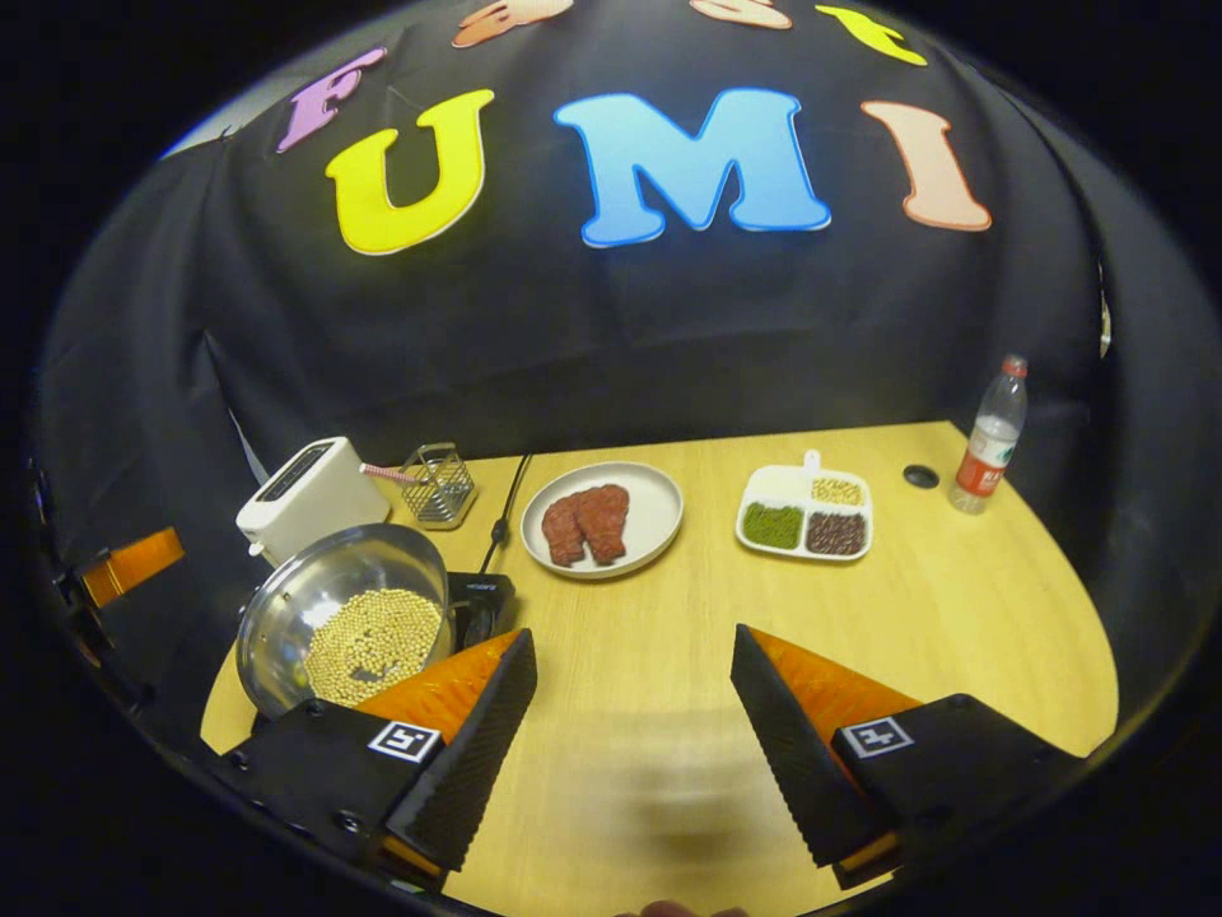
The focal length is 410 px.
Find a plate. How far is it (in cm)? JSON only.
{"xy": [656, 494], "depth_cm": 53.1}
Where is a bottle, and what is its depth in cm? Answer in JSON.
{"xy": [971, 482], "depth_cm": 37.8}
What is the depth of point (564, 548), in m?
0.462
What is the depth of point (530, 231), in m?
0.470
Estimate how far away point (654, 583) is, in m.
0.418
